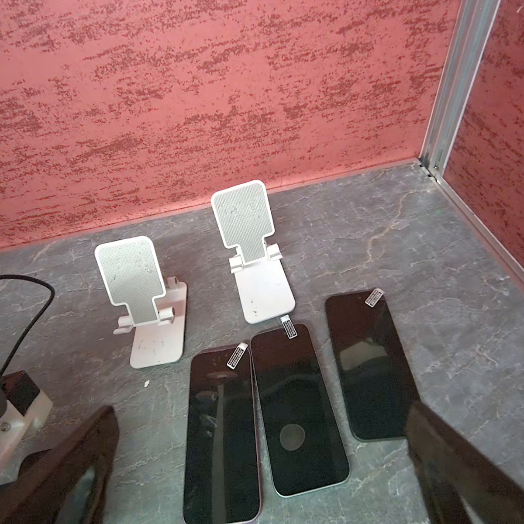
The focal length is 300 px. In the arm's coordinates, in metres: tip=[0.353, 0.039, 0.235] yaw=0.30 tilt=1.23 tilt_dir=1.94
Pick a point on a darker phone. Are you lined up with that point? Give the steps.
Darker phone: at (223, 452)
Where the gripper would land, going straight down: (308, 507)
Error right in the image ≈ -0.076 m
Error up in the image ≈ 0.038 m
Image right, in the arm's axes = (cos(yaw), sin(yaw)) = (cos(0.30), sin(0.30)) = (0.955, 0.296)
Image up, in the arm's axes = (-sin(yaw), cos(yaw)) = (-0.296, 0.955)
Move = error right · image right + error up · image up = -0.076 · (0.955, 0.296) + 0.038 · (-0.296, 0.955) = (-0.084, 0.014) m
Goal = tip + move = (0.353, 0.039) + (-0.084, 0.014) = (0.269, 0.053) m
Length of the move = √((-0.084)² + 0.014²) = 0.085 m
Lined up (within 0.02 m)? 0.085 ≥ 0.02, so no
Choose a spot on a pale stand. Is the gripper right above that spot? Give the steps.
Pale stand: at (153, 299)
Where the gripper would land, going straight down: (308, 507)
Error right in the image ≈ -0.153 m
Error up in the image ≈ 0.172 m
Image right, in the arm's axes = (cos(yaw), sin(yaw)) = (cos(0.30), sin(0.30)) = (0.955, 0.296)
Image up, in the arm's axes = (-sin(yaw), cos(yaw)) = (-0.296, 0.955)
Move = error right · image right + error up · image up = -0.153 · (0.955, 0.296) + 0.172 · (-0.296, 0.955) = (-0.197, 0.119) m
Goal = tip + move = (0.353, 0.039) + (-0.197, 0.119) = (0.156, 0.158) m
Length of the move = √((-0.197)² + 0.119²) = 0.230 m
Lined up (within 0.02 m)? 0.230 ≥ 0.02, so no
